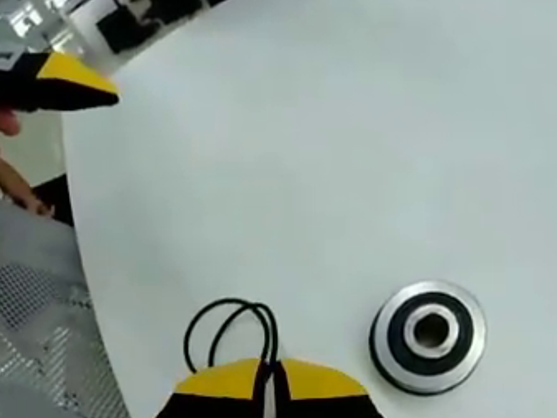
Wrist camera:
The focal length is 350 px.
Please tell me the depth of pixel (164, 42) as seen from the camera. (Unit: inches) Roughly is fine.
Pixel (164, 42) has a depth from the camera of 18 in.
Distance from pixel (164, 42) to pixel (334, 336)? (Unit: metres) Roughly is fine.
Measured point to point, pixel (334, 336) and pixel (164, 42) are 0.49 m apart.
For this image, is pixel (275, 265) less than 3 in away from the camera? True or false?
false
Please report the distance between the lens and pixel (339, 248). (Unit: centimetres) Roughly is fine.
From the viewpoint of this photo, pixel (339, 248) is 16 cm away.
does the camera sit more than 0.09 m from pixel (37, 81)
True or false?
true
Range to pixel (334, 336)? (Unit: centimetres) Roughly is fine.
The distance between the lens and pixel (334, 336) is 14 cm.
